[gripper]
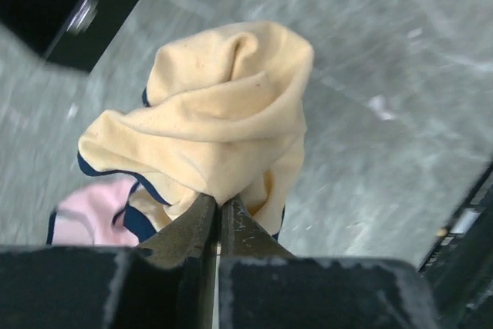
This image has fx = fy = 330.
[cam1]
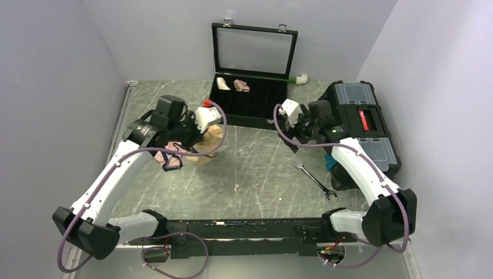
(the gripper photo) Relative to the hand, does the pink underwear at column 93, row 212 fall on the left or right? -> Left.
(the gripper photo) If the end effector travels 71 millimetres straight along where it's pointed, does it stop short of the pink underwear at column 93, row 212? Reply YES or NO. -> YES.
